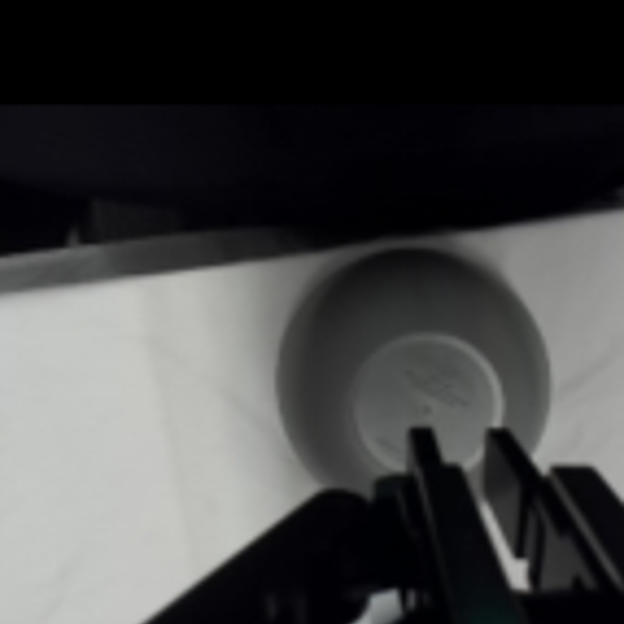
The point at [124, 277] — depth in m?

0.342 metres

Now find how far the point at [124, 277] is from the point at [508, 220]. Give it in m.

0.239 metres

Next: the point at [482, 355] or the point at [552, 246], which is closer to the camera?

the point at [482, 355]

For this image, determine the depth of the point at [28, 582]. Give it in m.

0.351 metres

how far away is the point at [211, 399] from the camera in this shot
Give it in m.

0.340 metres

How far from the camera would you say the point at [508, 220] is in m?

0.327 metres

Find the depth of the point at [565, 294]. Give it in m.

0.323 metres

